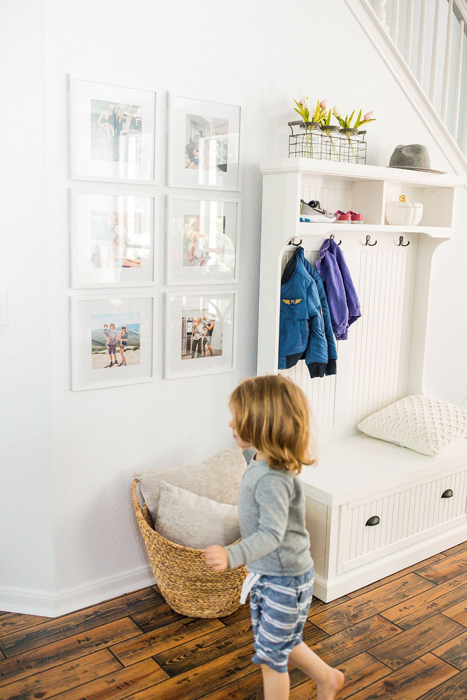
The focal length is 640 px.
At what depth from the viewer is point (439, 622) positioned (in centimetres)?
233

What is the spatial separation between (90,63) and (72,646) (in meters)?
1.91

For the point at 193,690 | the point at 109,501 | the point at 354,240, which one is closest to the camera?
the point at 193,690

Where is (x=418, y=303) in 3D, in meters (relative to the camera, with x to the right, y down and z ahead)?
(0.93, -0.23, 3.23)

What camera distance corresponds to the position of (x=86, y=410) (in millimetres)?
2258

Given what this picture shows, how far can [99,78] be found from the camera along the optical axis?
6.89 feet

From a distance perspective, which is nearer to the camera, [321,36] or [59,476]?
[59,476]

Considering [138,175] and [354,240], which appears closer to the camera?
[138,175]

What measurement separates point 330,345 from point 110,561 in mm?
1206

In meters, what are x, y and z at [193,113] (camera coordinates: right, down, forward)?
(-0.15, -0.86, 2.34)

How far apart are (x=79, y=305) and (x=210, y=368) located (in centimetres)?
62

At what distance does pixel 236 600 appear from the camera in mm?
2289

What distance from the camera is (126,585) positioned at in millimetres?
2451

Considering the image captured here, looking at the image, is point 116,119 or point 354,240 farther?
point 354,240

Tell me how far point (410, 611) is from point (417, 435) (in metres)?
0.77

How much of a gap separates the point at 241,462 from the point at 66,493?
0.66 metres

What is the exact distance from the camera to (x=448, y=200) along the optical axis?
304cm

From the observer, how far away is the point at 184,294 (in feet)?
7.97

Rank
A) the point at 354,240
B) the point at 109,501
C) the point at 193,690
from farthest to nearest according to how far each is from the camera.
the point at 354,240, the point at 109,501, the point at 193,690

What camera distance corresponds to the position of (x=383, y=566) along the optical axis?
2.63m

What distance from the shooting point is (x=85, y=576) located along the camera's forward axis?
92.4 inches

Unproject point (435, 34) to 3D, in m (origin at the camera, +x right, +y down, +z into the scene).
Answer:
(1.00, -1.56, 3.17)

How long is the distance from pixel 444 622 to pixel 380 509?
462 mm
